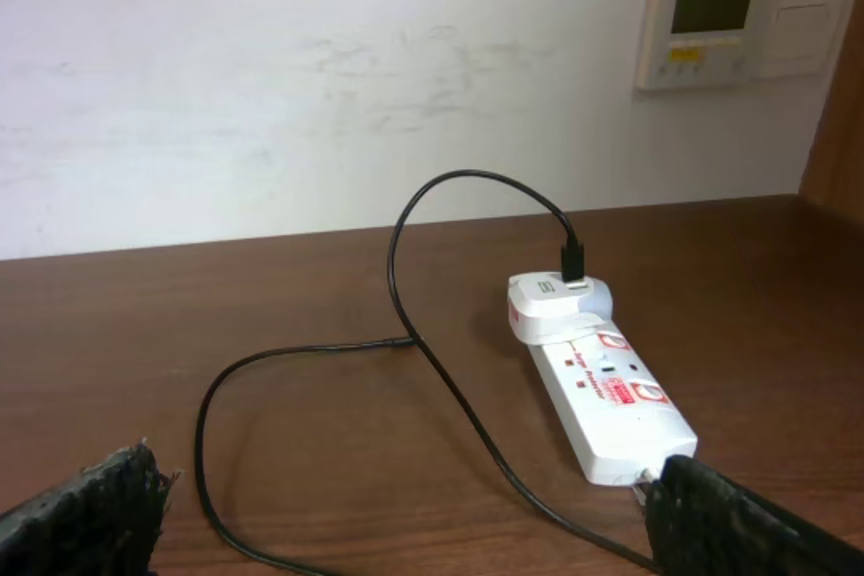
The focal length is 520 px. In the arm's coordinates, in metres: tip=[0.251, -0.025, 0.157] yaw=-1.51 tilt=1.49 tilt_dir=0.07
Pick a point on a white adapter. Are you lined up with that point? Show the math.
White adapter: pixel (628, 429)
Going straight down, the gripper lands: below the picture
Gap right in the picture: about 0.114 m
Gap up in the picture: about 0.153 m
Picture right, in the arm's axes = (cos(yaw), sin(yaw)) = (cos(-1.51), sin(-1.51)) = (0.061, -0.998)
Picture up, in the arm's axes = (-sin(yaw), cos(yaw)) = (0.998, 0.061)
Move = gap right * picture right + gap up * picture up = 0.114 * (0.061, -0.998) + 0.153 * (0.998, 0.061) = (0.160, -0.104) m
Target = tip + move = (0.251, -0.025) + (0.160, -0.104) = (0.411, -0.129) m
Distance to move = sqrt(0.160^2 + (-0.104)^2) = 0.191 m
Lined up (within 0.02 m)? 0.191 >= 0.02, so no
